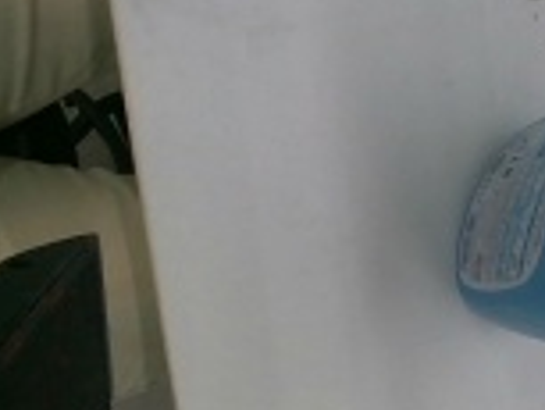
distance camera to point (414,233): 34cm.
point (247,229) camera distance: 34cm.
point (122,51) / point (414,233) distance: 15cm.
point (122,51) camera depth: 35cm.
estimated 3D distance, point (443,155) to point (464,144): 1cm.
